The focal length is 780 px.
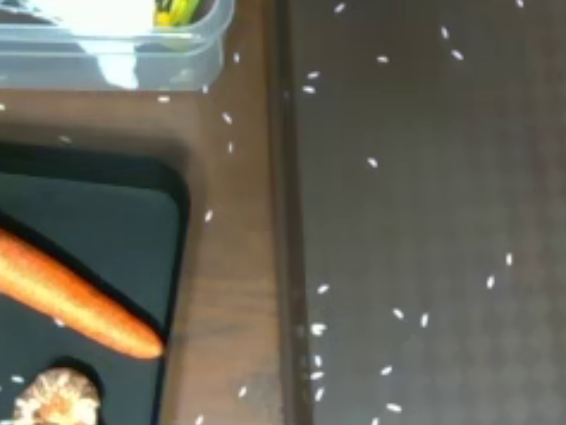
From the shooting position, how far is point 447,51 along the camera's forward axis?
45.0 centimetres

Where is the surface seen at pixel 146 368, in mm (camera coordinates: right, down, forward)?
(-71, 81, 415)

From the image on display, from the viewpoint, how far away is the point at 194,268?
425mm

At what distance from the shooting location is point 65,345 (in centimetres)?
41.7

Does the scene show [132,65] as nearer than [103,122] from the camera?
Yes

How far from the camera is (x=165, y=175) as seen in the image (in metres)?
0.430

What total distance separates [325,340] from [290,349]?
20 mm

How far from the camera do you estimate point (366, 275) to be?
1.391ft

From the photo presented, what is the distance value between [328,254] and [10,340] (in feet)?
0.571

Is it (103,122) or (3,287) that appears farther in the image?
(103,122)

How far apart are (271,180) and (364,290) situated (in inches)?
3.12

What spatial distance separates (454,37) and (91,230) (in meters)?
0.236

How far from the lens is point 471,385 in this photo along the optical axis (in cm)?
41.3

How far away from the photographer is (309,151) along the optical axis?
0.438 m

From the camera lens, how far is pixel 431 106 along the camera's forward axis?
443mm

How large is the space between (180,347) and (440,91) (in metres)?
0.205

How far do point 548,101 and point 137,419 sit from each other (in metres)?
0.288

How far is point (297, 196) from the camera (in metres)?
0.432

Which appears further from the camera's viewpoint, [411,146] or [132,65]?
[411,146]

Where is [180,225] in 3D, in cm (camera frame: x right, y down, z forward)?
(-5.6, 0.7, 42.7)

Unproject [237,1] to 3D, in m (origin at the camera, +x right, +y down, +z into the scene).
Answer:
(-0.027, -0.125, 0.454)
